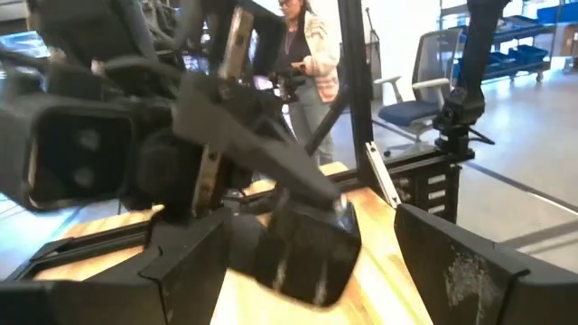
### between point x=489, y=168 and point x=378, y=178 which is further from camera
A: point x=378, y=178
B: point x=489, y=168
B

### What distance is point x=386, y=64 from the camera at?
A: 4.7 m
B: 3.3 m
B

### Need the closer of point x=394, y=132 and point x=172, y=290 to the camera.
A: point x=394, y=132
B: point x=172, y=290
B

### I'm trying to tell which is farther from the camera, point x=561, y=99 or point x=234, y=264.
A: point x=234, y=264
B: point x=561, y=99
B

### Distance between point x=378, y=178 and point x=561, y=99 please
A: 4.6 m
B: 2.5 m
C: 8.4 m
A

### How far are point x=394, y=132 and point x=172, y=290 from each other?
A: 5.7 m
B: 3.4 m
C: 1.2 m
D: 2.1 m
B

